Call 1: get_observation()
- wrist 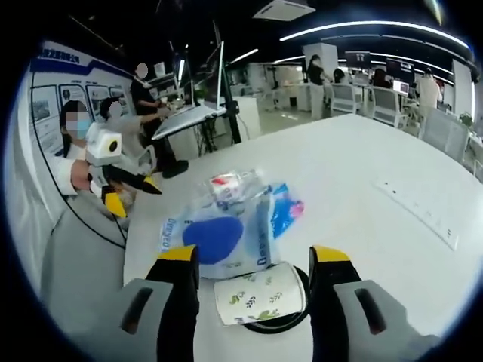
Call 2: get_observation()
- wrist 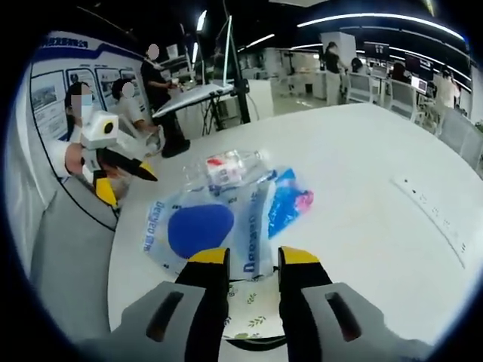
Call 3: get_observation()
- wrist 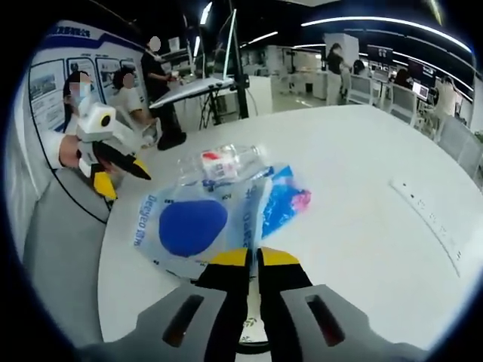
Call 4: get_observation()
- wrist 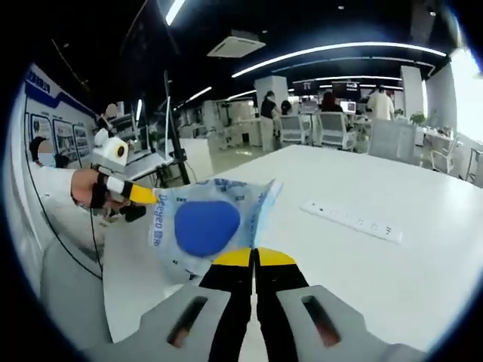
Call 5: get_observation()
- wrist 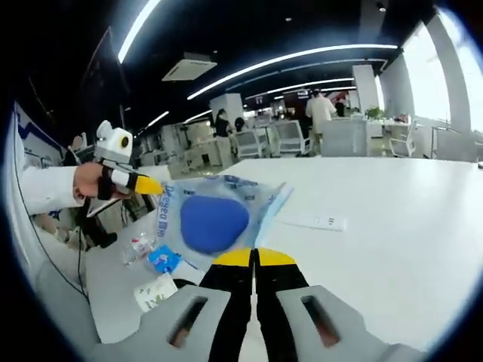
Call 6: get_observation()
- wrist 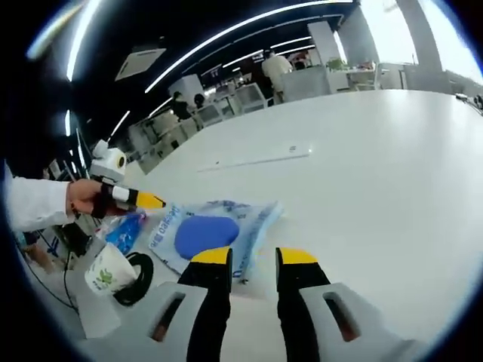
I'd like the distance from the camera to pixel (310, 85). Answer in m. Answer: 1.19
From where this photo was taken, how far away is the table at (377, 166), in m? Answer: 0.19
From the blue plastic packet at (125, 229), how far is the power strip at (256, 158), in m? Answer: 0.36
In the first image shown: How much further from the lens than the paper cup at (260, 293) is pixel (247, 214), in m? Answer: 0.11
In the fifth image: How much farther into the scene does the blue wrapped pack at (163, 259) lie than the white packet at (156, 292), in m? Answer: 0.15
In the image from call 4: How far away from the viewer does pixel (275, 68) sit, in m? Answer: 4.69
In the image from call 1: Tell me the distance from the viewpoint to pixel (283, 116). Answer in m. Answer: 3.58
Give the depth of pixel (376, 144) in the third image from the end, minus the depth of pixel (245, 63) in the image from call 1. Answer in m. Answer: -3.03
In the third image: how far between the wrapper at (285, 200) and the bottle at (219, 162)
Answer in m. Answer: 0.12
